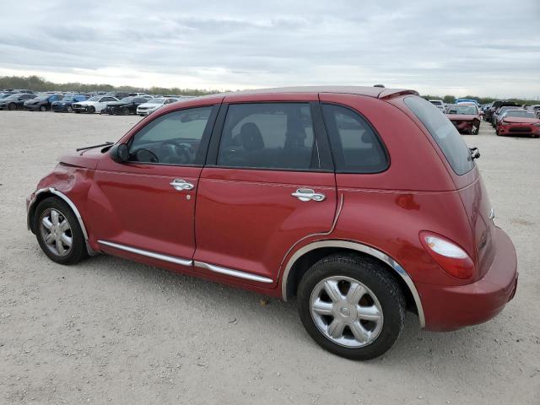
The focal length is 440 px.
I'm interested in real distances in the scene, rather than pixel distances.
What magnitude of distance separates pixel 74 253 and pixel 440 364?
3340 millimetres

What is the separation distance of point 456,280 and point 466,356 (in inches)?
33.1

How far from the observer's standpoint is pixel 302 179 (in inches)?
117

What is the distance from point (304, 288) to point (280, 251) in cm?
30

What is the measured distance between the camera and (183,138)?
379cm

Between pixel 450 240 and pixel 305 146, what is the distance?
43.8 inches

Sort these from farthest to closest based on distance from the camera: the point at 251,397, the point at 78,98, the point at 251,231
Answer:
the point at 78,98
the point at 251,231
the point at 251,397

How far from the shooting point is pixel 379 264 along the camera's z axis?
9.19ft

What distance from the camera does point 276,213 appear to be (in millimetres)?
3037

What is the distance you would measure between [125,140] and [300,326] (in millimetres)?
2166

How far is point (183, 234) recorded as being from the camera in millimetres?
3537

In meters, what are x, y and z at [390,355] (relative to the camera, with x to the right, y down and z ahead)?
(0.84, 1.07, 3.08)

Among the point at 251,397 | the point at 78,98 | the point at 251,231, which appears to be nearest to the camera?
the point at 251,397

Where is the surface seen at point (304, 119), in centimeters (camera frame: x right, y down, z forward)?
(24, -58, 309)

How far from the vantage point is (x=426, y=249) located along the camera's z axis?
259cm

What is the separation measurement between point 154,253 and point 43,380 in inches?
49.4

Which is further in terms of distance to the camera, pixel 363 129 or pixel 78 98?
pixel 78 98

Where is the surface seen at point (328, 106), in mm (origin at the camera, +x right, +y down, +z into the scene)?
(401, -654, 3021)

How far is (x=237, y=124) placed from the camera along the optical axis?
340 centimetres

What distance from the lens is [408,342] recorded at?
10.6ft

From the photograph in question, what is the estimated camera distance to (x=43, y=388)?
8.77 ft

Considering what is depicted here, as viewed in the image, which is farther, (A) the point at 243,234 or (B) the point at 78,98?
(B) the point at 78,98
